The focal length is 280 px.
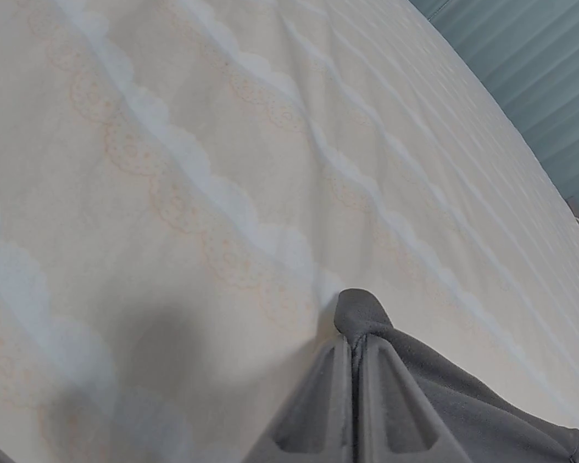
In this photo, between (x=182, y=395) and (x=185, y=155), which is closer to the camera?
(x=182, y=395)

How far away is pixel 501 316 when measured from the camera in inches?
7.64

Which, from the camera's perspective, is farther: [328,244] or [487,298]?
[487,298]

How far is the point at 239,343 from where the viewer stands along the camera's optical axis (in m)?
0.095

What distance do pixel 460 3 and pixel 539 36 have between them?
0.415m

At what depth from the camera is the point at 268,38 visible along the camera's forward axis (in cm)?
17.3

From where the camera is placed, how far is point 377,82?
24.3cm

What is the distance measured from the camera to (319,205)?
139mm

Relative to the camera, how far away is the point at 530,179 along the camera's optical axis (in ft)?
1.809

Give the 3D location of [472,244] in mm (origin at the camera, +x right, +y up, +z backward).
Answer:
(157, -15, -215)

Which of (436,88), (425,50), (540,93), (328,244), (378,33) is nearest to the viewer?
(328,244)

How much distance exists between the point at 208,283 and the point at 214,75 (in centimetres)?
10.4

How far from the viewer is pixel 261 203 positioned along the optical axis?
12.2 centimetres

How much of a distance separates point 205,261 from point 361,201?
3.72 inches

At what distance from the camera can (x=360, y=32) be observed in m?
0.288

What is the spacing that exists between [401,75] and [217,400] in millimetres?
355

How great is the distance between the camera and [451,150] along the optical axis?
280 mm

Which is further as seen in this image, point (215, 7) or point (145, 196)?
point (215, 7)

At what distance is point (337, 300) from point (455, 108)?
419 millimetres

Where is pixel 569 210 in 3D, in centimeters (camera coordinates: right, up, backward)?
(120.9, 5.3, -86.8)

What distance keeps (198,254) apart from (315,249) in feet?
0.166

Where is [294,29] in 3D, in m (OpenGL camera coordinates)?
(-0.002, 0.164, -0.200)

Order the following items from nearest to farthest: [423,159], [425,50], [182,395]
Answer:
[182,395] < [423,159] < [425,50]
